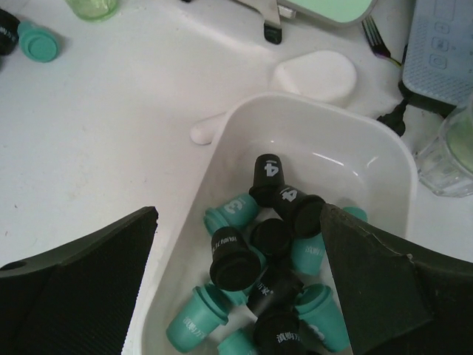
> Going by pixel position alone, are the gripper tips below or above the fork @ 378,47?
In the frame, the gripper tips are below the fork @ 378,47.
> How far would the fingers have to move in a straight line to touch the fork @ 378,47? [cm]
The Euclidean distance from the gripper fingertips to the fork @ 378,47 is 33.1 cm.
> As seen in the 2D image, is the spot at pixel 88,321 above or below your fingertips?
In the 2D image, the spot at pixel 88,321 is below the fingertips.
